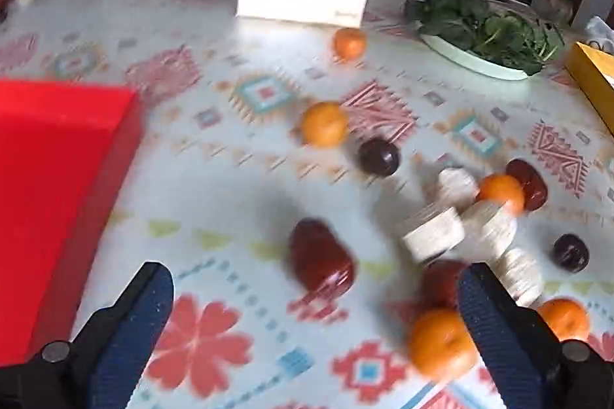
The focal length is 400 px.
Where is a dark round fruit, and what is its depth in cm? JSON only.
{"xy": [377, 156], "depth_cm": 25.9}
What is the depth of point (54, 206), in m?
0.203
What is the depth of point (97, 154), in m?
0.238
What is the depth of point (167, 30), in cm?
37.8
